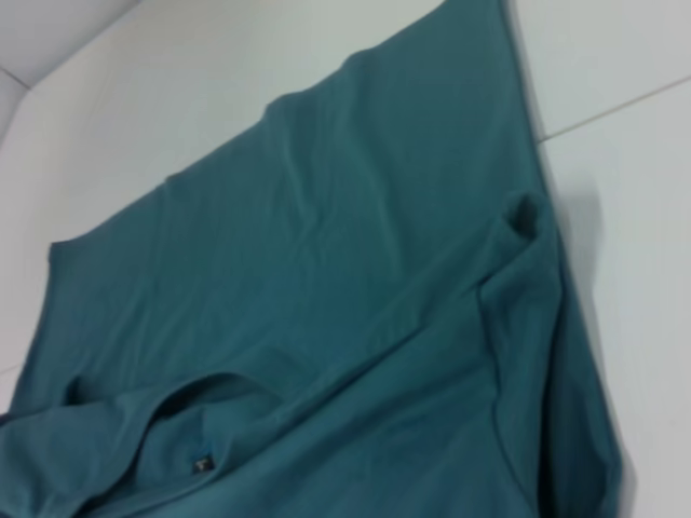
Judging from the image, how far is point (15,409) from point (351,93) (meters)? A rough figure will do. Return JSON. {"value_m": 0.42}
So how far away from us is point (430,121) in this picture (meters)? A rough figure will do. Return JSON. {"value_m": 0.44}
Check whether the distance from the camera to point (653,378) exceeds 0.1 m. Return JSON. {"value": true}
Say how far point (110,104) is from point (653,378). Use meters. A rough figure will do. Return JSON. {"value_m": 0.77}
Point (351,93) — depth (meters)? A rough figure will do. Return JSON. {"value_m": 0.52}
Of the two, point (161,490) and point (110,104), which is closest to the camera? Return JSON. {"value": "point (161,490)"}
